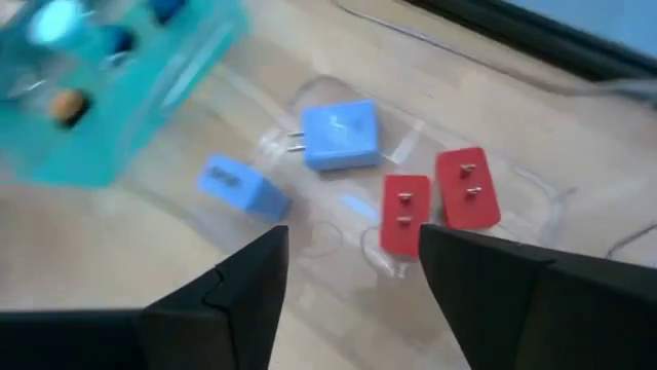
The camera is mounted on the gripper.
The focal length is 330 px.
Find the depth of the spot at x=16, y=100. The spot at x=16, y=100 sits about 0.398 metres away.
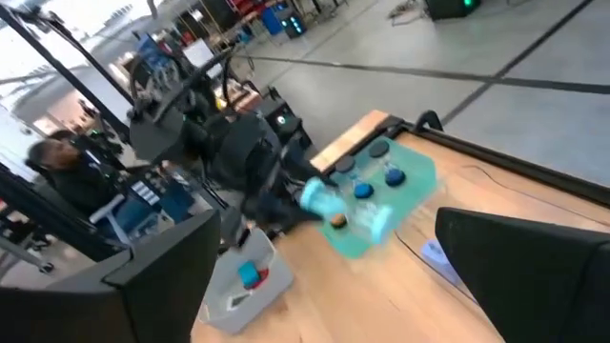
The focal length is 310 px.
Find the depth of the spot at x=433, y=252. The spot at x=433, y=252 sits about 0.456 metres away.
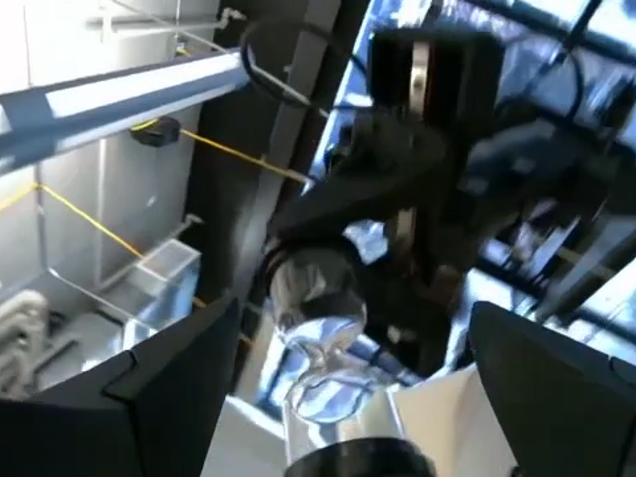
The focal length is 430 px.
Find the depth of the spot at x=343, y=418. The spot at x=343, y=418 sits about 0.118 metres away.
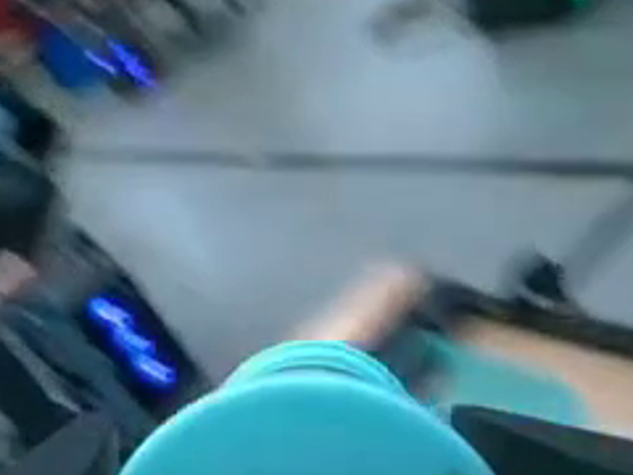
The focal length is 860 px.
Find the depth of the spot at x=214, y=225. The spot at x=214, y=225 sits about 3.839 metres away.
